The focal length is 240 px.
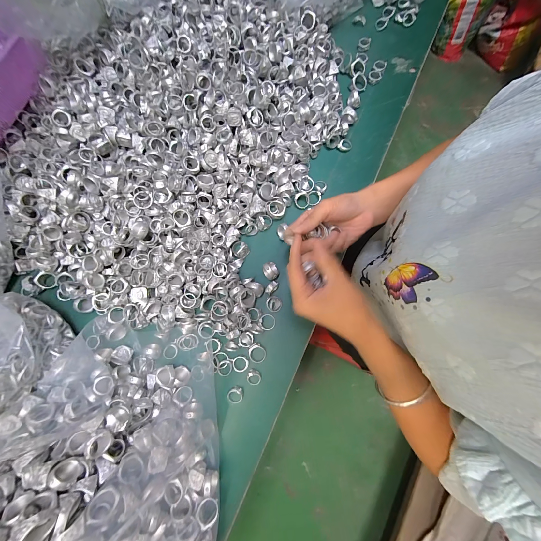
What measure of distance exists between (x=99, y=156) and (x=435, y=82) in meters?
1.830

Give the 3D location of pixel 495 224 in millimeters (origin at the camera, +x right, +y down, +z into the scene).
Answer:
(161, -33, 169)

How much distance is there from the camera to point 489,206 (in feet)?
0.585

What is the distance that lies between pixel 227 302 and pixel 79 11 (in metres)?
0.523

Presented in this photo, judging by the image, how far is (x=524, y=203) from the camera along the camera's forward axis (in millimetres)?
158

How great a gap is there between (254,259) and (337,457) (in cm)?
101.9

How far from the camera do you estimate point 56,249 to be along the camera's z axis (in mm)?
355

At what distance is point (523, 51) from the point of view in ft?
4.030

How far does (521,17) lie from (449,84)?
0.322 m

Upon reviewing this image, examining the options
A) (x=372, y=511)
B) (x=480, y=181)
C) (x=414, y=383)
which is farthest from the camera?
(x=372, y=511)

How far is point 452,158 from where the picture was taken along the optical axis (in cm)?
21.5

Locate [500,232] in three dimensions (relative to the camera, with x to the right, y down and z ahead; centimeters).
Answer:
(16.3, -2.7, 16.8)

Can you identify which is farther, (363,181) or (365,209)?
(363,181)

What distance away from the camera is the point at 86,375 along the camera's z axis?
0.343 metres

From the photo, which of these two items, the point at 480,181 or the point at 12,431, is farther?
the point at 12,431

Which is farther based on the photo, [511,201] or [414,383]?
[414,383]

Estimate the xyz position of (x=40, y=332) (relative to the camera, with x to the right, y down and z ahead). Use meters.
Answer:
(-0.314, 0.085, 0.324)

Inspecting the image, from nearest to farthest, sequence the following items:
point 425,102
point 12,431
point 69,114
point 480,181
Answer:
point 480,181, point 12,431, point 69,114, point 425,102

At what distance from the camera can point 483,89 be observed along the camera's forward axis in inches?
56.49

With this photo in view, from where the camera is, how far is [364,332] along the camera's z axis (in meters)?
0.239

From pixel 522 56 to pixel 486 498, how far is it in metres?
2.065

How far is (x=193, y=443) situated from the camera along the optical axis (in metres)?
0.305

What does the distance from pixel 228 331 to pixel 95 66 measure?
1.650ft
